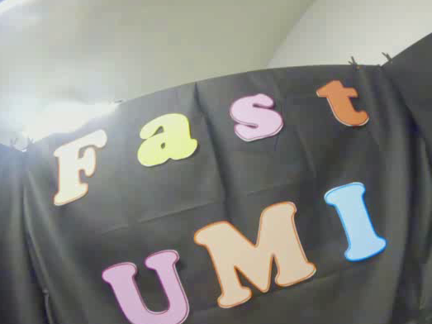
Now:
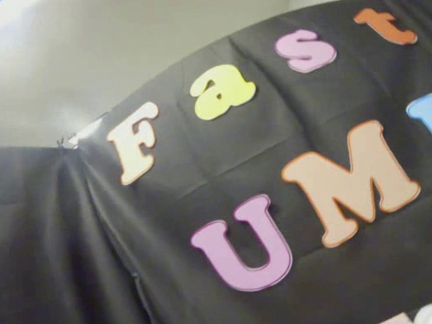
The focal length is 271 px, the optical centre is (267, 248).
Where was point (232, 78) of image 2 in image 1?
[180, 131]
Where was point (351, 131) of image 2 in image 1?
[266, 209]
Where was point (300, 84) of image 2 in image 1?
[237, 152]
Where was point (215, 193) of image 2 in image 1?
[132, 238]
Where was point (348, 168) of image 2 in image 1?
[253, 242]
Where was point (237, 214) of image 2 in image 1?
[147, 261]
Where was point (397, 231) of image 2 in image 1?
[289, 302]
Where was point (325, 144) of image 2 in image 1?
[240, 216]
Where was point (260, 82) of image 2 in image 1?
[203, 141]
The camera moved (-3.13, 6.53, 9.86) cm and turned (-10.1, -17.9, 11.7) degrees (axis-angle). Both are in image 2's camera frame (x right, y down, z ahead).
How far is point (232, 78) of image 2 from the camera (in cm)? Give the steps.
Match in image 1: (180, 131)
Lens distortion: too large to triangulate
Estimated depth ≈ 71.9 cm
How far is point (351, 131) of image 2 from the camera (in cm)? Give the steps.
Match in image 1: (266, 209)
Lens distortion: too large to triangulate
Estimated depth ≈ 70.5 cm
